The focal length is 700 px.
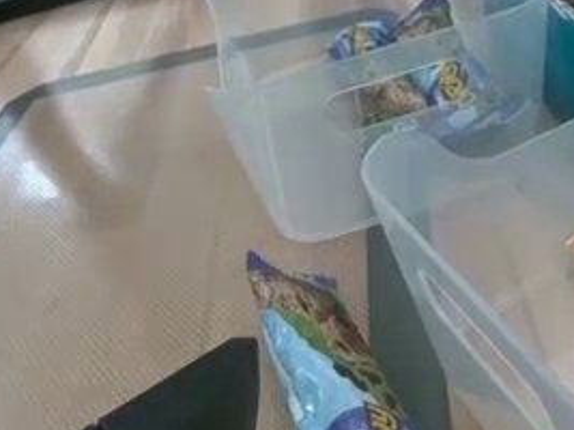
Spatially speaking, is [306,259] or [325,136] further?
[306,259]

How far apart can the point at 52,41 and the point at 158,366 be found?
44.1 cm

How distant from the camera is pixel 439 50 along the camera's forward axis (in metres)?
0.25

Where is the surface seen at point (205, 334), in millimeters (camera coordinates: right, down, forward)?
(-32, 47, 281)

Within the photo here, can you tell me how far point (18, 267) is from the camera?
1.186 feet

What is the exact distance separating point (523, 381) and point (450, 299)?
0.03 m

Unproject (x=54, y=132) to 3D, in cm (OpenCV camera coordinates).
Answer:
(-15.1, -5.4, 47.8)

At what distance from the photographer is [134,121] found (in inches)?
18.04

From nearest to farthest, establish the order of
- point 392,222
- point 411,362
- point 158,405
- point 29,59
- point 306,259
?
1. point 158,405
2. point 392,222
3. point 411,362
4. point 306,259
5. point 29,59

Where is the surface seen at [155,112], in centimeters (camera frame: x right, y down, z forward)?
(-8.2, -6.4, 45.8)

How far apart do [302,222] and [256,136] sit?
4.7cm

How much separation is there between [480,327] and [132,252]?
0.22 meters

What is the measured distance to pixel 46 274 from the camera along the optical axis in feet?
1.15

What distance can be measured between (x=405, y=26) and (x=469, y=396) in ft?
0.79

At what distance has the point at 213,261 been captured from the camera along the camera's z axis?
31.8cm

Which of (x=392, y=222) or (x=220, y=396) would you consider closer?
(x=220, y=396)

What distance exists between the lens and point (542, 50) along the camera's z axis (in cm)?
26.8

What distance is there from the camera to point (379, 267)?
0.921 feet

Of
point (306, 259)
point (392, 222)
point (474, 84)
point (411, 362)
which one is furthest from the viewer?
point (306, 259)

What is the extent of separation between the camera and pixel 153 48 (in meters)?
0.55

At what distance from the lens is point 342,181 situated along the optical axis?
0.28 meters

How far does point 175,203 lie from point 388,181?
18.5cm

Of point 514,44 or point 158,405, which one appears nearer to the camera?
point 158,405
